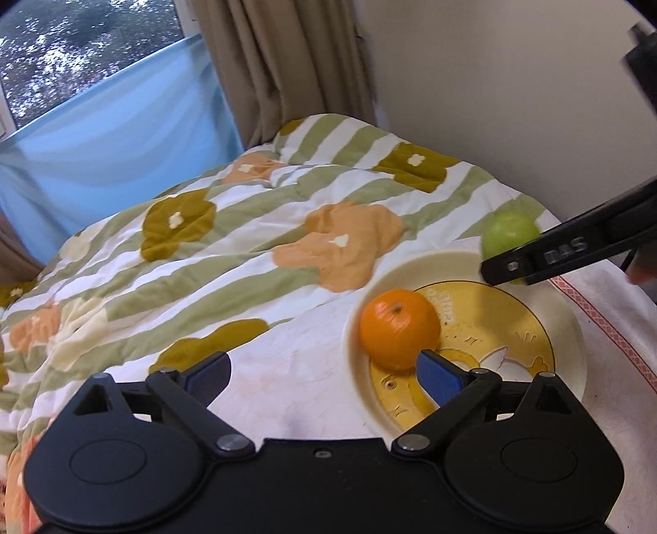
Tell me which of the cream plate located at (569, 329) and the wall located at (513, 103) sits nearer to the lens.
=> the cream plate
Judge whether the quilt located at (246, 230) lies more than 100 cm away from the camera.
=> no
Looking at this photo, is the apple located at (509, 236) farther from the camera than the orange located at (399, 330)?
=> no
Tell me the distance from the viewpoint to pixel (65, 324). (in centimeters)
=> 60.3 cm
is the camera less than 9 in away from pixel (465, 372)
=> yes
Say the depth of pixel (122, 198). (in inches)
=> 42.4 in
